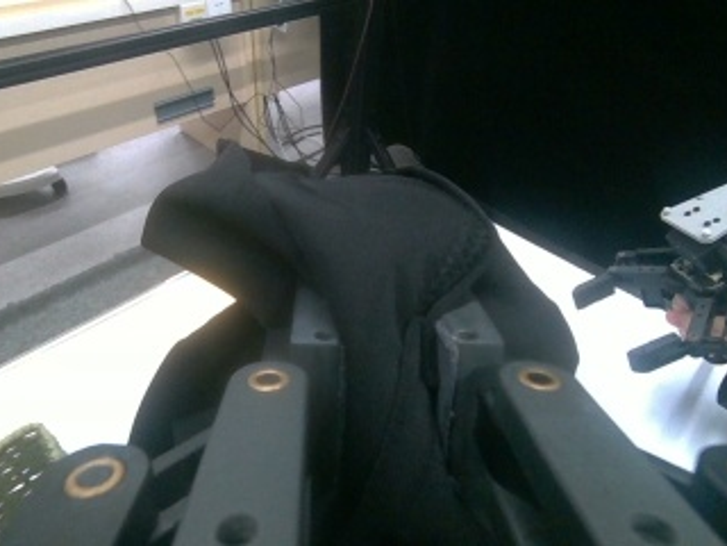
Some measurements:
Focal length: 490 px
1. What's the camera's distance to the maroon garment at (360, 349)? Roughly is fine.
I don't see a maroon garment.
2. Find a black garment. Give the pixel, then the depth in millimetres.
(355, 296), 90 mm
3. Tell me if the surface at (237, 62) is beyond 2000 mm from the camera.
no
